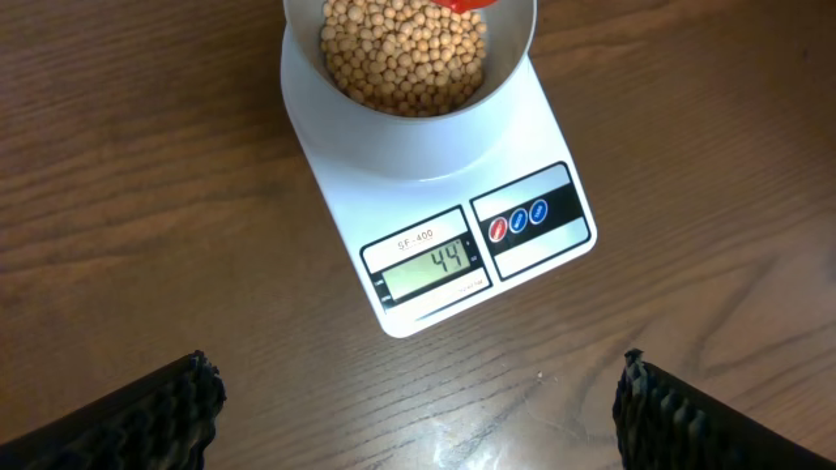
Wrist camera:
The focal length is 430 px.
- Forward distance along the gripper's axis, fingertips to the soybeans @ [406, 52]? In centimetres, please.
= 17.8
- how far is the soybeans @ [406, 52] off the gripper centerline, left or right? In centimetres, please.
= left by 0.8
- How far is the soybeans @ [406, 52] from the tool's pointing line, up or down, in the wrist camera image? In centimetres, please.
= up by 6.0
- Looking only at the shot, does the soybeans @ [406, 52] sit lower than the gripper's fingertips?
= no
